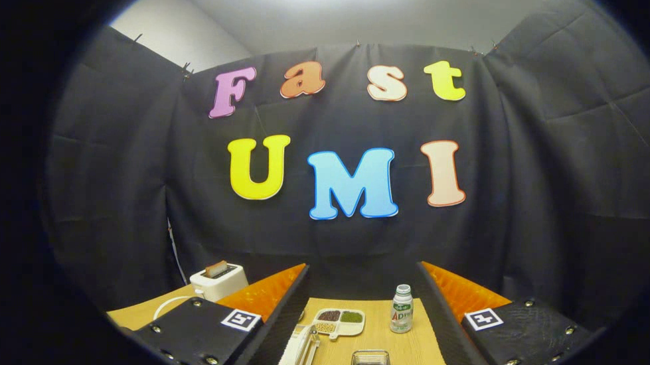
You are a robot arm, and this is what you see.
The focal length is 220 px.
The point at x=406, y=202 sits 78.1 cm from the camera.
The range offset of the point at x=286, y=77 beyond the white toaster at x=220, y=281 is 36.5 cm.
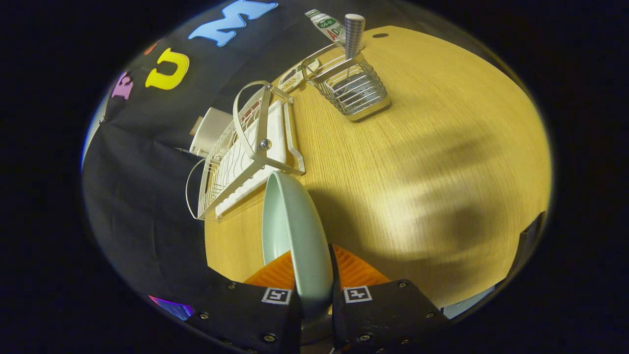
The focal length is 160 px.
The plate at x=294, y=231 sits 8.7 cm from the camera.
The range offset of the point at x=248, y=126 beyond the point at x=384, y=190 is 28.6 cm.
